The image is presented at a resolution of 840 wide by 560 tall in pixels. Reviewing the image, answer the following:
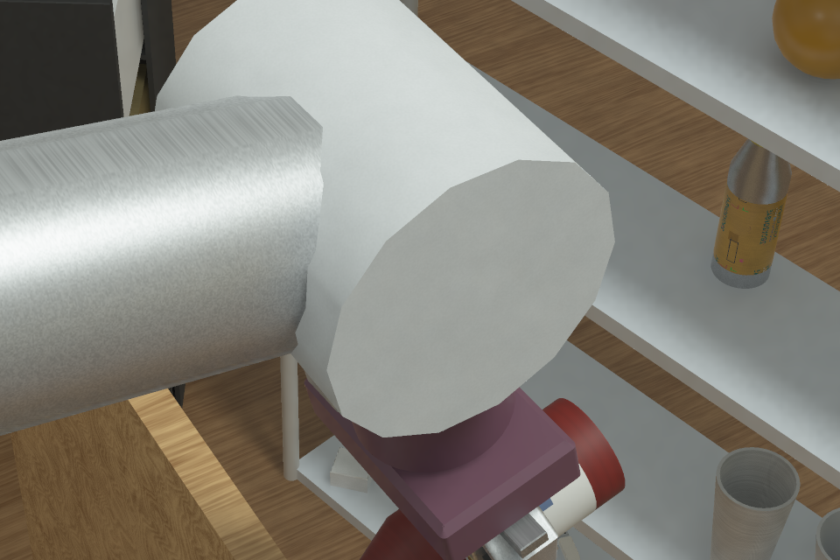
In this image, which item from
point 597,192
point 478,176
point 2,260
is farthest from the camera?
point 597,192

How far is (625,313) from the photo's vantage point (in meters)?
1.474

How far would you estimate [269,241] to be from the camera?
0.521 metres

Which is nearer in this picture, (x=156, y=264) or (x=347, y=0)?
(x=156, y=264)

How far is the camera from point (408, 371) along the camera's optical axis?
55.5 centimetres

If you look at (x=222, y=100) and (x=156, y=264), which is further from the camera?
(x=222, y=100)

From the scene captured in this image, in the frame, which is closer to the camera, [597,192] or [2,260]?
[2,260]

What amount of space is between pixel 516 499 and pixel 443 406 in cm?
9.0

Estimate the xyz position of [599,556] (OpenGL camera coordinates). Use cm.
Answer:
(18.9, -29.0, -193.7)

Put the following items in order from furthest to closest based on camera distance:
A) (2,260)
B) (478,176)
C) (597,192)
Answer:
(597,192), (478,176), (2,260)

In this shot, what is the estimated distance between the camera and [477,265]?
1.779 ft

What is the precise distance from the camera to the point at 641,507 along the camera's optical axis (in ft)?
5.437

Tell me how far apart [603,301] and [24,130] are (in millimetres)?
539

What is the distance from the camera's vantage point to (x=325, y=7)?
0.575 metres

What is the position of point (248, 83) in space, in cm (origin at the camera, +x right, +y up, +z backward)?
(-5.2, 6.0, -56.1)

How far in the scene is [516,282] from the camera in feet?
1.832

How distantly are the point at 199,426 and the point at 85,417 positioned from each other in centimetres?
109.3

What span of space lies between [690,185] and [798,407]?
103.0cm

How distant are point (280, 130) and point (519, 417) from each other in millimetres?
177

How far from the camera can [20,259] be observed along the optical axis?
18.91 inches

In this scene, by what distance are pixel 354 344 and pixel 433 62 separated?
93 mm

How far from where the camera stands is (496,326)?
56.7 cm

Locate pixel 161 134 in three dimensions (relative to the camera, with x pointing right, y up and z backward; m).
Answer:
(-0.073, 0.041, -0.523)
